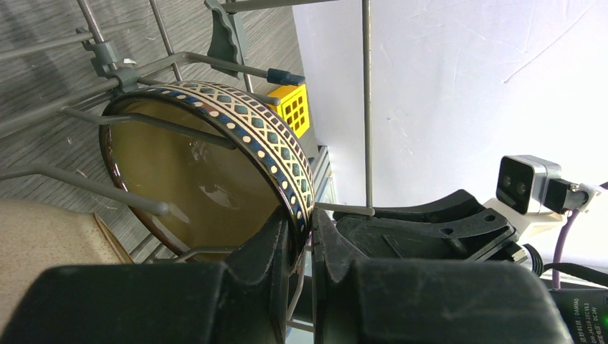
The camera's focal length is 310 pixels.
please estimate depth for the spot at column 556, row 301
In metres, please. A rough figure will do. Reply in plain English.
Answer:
From where the picture was taken, the spot at column 556, row 301 is about 0.23 metres away.
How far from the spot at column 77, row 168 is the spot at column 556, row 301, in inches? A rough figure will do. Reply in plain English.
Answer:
A string stretched from the spot at column 556, row 301 to the spot at column 77, row 168 would measure 13 inches.
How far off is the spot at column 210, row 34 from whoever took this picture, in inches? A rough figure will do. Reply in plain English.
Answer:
The spot at column 210, row 34 lies at roughly 11 inches from the camera.
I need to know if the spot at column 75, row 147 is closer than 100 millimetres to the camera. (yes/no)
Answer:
No.
